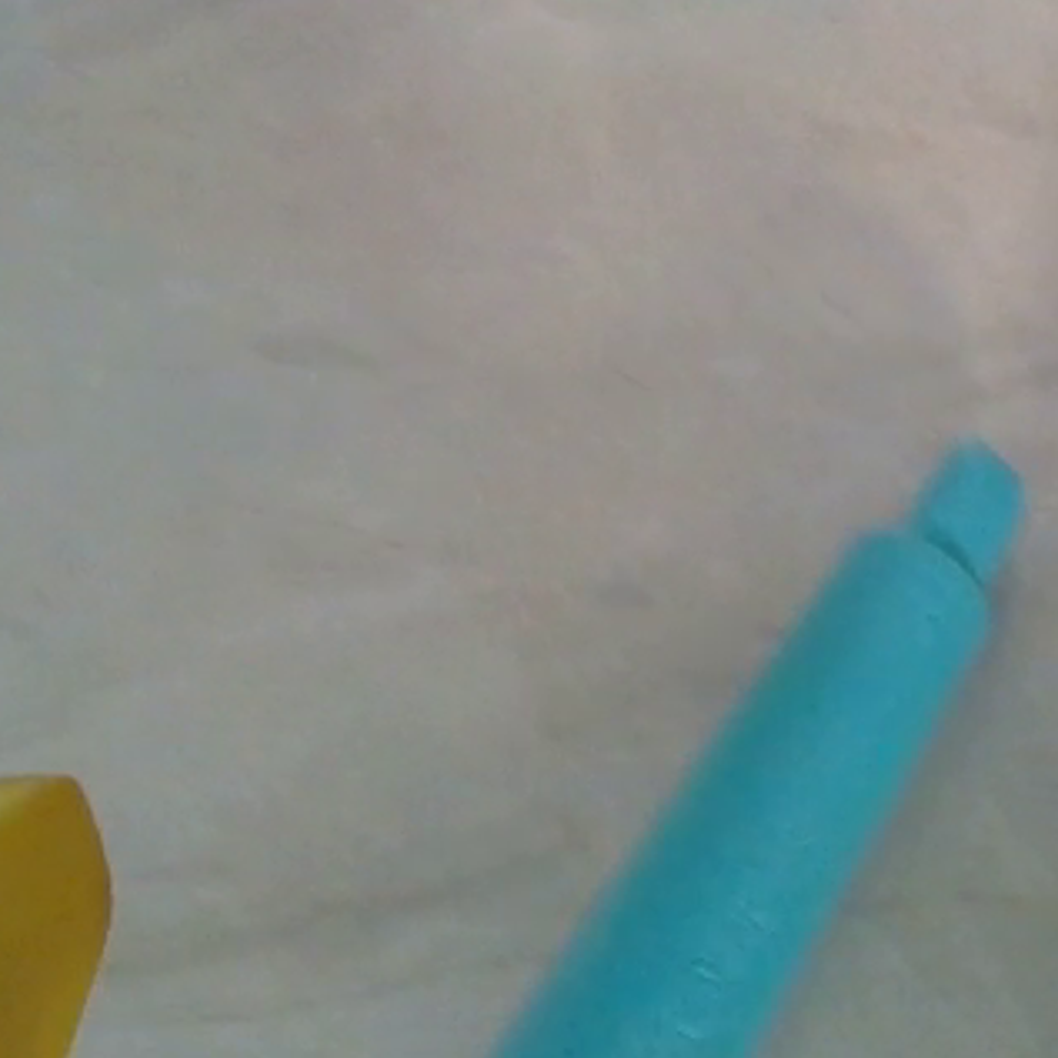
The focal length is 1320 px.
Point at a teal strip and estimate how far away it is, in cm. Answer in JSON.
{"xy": [779, 796], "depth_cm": 21.6}
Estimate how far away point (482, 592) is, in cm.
28.7
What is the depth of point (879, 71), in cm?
40.4
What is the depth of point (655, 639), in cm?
27.5
